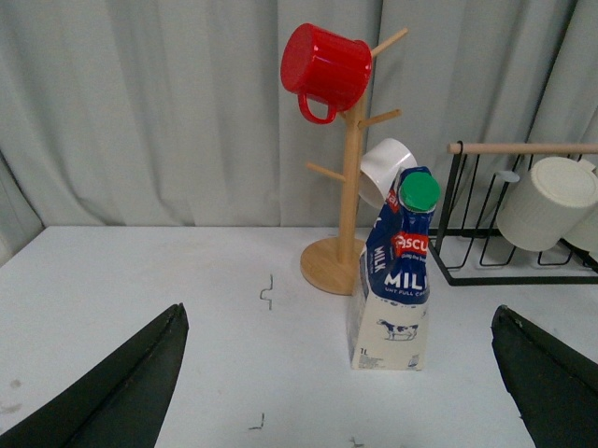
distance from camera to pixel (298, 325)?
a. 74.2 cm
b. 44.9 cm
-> b
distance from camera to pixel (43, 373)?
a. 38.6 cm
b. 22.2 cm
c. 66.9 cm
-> a
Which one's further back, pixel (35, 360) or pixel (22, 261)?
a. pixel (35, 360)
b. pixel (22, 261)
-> b
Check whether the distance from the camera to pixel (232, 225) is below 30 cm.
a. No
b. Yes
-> a
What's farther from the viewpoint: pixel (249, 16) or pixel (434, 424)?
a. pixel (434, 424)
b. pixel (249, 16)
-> b
